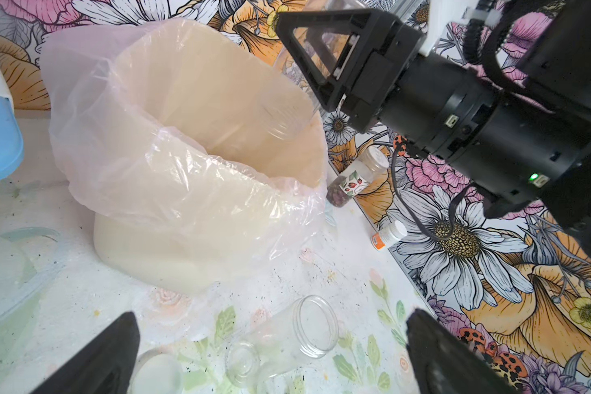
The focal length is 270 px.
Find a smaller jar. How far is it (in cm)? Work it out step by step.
Pixel: (392, 233)
Edges: (373, 244), (404, 225)
Apparent size = √((404 - 373)² + (244 - 225)²) = 36 px
Real size ≈ 9.1 cm
Depth = focal length × real size / apparent size = 270 × 9.1 / 36 = 68.2 cm
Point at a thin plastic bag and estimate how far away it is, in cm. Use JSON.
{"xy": [202, 193], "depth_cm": 20.9}
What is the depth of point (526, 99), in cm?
17.8
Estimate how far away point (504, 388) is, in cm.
6.2
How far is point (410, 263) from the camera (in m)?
0.796
